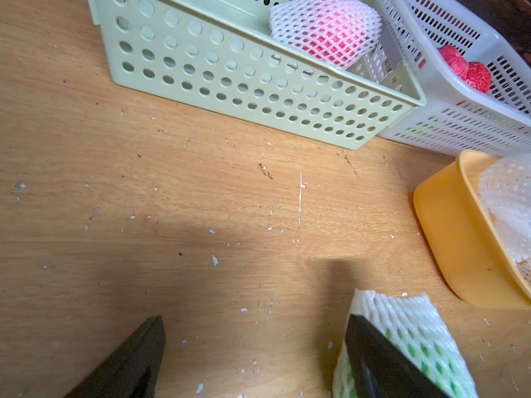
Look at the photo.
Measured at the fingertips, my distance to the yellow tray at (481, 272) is 246 millimetres.
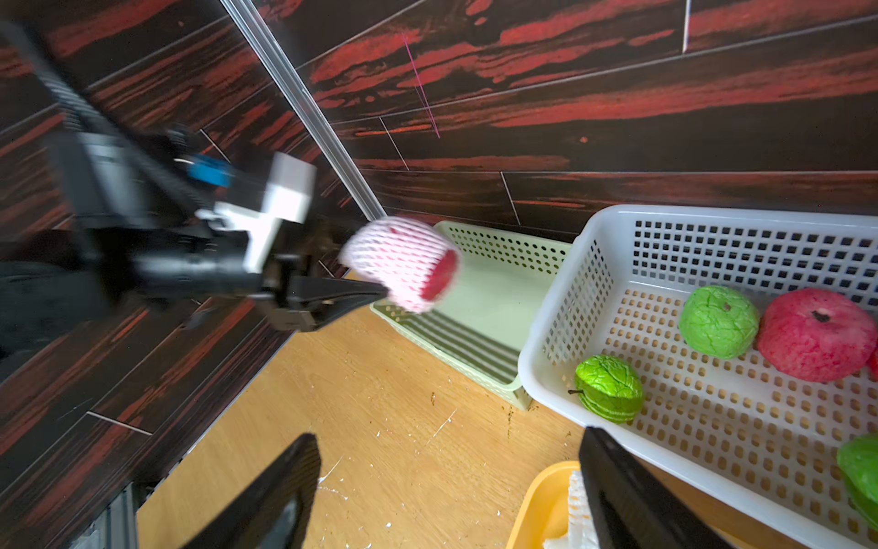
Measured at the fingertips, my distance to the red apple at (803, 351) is 361 millimetres.
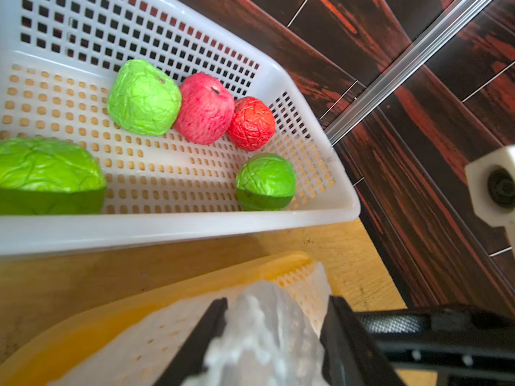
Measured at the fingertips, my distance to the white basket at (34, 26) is 301 millimetres.
